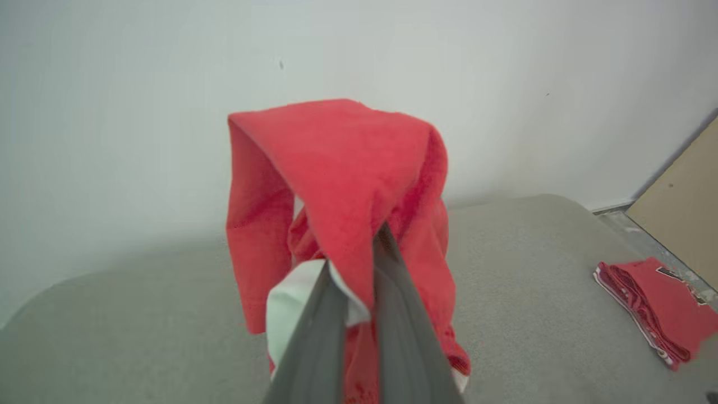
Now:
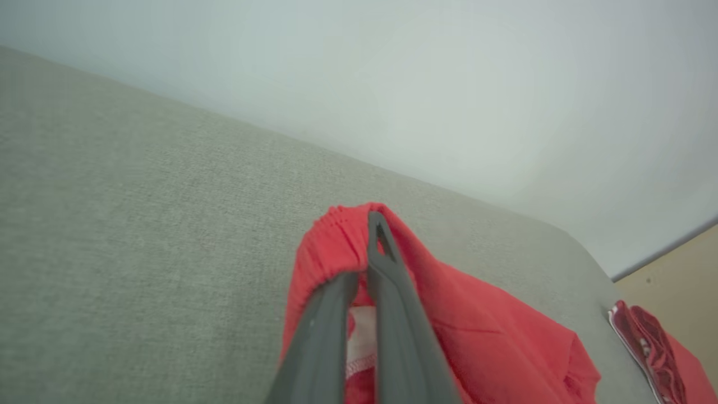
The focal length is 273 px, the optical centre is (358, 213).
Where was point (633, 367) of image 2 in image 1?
[619, 311]
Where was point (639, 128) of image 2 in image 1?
[592, 85]
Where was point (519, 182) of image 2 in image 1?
[505, 170]
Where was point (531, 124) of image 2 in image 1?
[493, 131]
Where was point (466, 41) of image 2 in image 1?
[413, 112]
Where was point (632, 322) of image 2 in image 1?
[612, 277]
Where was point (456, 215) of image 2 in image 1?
[453, 248]
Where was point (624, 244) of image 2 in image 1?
[633, 163]
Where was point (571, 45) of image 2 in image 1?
[497, 70]
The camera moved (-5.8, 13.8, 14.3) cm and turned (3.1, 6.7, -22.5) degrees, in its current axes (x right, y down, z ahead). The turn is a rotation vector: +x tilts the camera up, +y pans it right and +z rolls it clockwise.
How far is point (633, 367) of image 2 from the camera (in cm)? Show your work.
Match in image 1: (619, 311)
Lens distortion: too large to triangulate
Depth by eye ≈ 31.3 cm
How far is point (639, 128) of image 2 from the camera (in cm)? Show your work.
Match in image 1: (592, 85)
Lens distortion: too large to triangulate
Depth by eye ≈ 56.2 cm
